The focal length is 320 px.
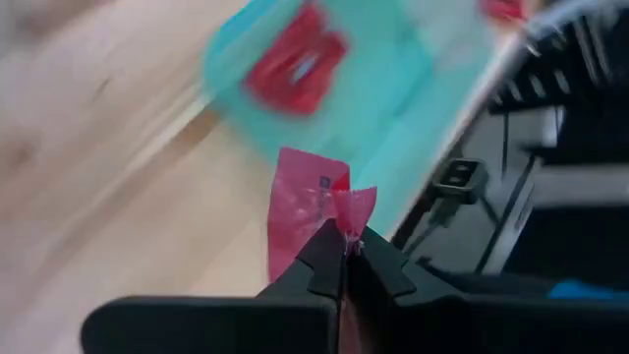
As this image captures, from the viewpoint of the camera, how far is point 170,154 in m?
0.224

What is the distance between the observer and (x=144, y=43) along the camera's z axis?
0.697 feet

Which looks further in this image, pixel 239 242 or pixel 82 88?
pixel 239 242

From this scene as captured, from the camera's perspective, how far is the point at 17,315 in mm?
184

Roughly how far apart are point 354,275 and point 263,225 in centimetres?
18.7

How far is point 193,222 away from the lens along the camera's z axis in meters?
0.235

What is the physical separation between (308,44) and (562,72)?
586 millimetres

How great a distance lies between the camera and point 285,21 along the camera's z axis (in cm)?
26.5

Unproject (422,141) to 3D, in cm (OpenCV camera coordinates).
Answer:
(12.2, -4.5, 36.6)

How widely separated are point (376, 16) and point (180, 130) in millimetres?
226

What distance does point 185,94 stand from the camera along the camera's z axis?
0.747 feet

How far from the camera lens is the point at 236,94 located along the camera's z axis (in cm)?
24.7

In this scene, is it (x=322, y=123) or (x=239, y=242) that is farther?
(x=322, y=123)

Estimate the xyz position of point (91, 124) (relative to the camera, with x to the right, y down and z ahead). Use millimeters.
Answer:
(-142, -35, 199)

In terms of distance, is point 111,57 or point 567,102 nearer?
point 111,57

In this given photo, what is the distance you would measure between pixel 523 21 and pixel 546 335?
1.912 ft

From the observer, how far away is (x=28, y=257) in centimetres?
18.5

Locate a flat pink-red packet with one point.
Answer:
(306,212)
